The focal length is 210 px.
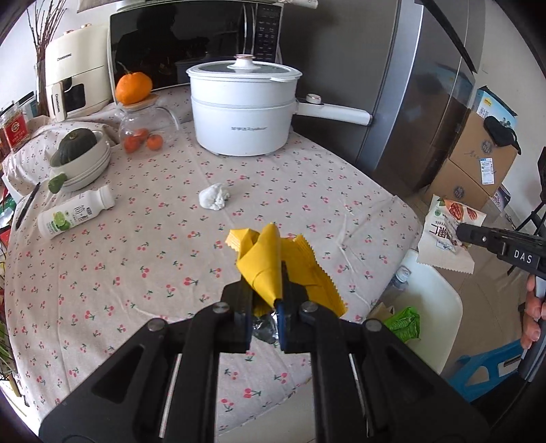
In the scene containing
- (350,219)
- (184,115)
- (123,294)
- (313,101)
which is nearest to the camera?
(123,294)

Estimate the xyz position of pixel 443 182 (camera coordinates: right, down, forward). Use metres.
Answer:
(0.917, -0.164, 0.773)

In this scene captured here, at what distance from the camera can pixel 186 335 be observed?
0.201 ft

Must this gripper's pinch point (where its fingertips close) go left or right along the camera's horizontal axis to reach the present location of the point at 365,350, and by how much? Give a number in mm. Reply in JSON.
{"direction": "right", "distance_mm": 36}

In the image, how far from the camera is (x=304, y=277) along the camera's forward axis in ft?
0.391

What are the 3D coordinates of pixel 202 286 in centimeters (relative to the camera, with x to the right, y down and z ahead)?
(-7.3, 8.5, 23.3)

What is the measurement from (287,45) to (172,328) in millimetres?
925

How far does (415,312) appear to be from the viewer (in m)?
0.309

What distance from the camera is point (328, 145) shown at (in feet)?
2.150

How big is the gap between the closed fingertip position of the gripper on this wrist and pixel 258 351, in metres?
0.122

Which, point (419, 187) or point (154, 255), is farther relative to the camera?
point (419, 187)

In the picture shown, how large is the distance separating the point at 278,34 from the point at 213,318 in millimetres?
644

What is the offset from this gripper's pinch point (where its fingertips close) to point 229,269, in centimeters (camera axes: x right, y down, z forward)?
(-4.4, 3.3, 12.4)

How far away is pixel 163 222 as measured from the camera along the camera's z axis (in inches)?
11.51

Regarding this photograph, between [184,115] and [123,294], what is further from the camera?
[184,115]

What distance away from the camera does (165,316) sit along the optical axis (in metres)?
0.199

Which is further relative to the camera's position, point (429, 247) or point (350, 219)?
point (350, 219)

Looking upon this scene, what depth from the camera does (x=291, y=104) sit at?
37.4 cm

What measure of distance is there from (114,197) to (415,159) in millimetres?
915

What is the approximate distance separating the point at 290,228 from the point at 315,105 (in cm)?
29.8

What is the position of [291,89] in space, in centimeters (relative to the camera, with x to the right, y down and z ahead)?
(5.1, -23.5, 34.1)

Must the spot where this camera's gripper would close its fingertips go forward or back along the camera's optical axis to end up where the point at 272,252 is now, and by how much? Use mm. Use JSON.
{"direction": "back", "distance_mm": 31}

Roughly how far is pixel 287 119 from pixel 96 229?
0.409 metres

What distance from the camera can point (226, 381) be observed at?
6.20 inches

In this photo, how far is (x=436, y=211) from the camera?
16.7 cm

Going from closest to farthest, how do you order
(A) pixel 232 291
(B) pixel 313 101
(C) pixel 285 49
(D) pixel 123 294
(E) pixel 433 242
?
(A) pixel 232 291
(E) pixel 433 242
(D) pixel 123 294
(B) pixel 313 101
(C) pixel 285 49

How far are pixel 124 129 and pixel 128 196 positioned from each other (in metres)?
0.168
